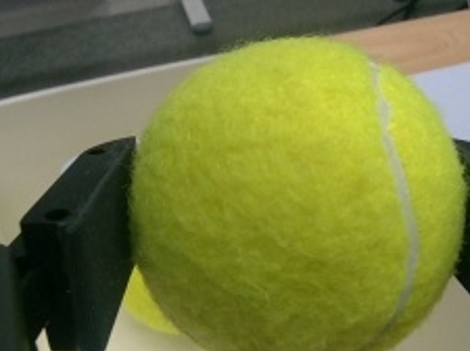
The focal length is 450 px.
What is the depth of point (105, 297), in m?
0.087
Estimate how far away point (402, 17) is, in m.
1.636
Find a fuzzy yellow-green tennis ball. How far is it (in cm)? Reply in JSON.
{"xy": [297, 193], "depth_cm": 7.6}
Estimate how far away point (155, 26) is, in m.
1.513
